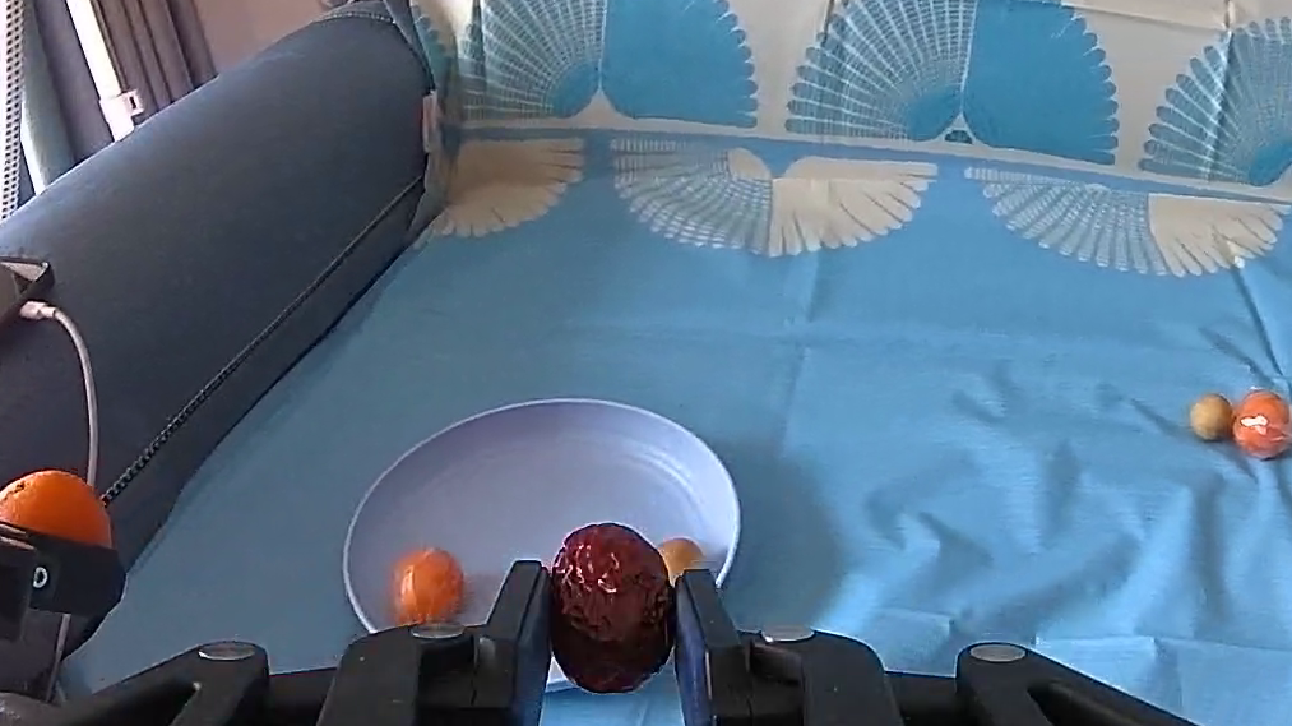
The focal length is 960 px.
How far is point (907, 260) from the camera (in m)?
0.648
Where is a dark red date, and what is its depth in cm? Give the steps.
Pixel: (607, 619)
Edge pixels: (611, 523), (611, 693)
Span in pixels = 693 - 523 = 170 px
Actual span ≈ 2.4 cm
Distance from the camera = focal length · actual span / span in pixels = 960 · 2.4 / 170 = 13.6 cm
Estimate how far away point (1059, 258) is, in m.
0.625
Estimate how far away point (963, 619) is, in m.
0.399
